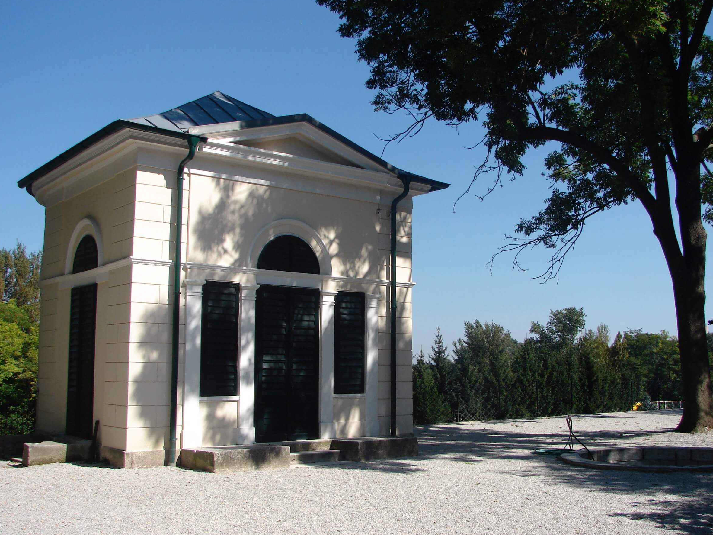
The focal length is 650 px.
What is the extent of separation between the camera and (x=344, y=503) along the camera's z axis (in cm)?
716

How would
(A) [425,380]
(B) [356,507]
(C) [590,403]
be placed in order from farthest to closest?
(C) [590,403] > (A) [425,380] > (B) [356,507]

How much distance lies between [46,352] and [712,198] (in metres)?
16.8

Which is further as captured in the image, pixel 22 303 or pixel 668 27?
pixel 22 303

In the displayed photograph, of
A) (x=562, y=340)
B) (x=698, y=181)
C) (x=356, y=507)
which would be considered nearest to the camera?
(x=356, y=507)

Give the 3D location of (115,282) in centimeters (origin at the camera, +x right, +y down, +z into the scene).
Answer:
(-381, 23, 1019)

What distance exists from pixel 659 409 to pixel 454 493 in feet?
64.8

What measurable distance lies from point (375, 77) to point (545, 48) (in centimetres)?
351

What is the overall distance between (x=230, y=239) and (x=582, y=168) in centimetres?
1103

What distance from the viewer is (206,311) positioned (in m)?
10.2

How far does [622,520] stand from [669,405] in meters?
24.0

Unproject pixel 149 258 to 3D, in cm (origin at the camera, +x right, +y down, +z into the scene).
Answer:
(-314, -13, 982)

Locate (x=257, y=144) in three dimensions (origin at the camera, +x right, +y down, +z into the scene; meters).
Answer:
(-1.68, -2.09, 10.97)

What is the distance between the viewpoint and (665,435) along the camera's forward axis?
13.6 meters

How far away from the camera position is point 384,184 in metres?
12.3

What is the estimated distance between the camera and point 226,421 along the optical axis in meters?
10.2

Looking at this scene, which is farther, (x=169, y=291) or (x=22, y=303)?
(x=22, y=303)

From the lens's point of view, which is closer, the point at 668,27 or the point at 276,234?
the point at 276,234

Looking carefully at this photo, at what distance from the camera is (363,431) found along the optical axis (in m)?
11.6

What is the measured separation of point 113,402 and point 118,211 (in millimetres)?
2972

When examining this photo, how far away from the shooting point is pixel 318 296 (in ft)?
37.4

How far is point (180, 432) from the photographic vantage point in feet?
31.9

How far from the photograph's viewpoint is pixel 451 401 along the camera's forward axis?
1895cm
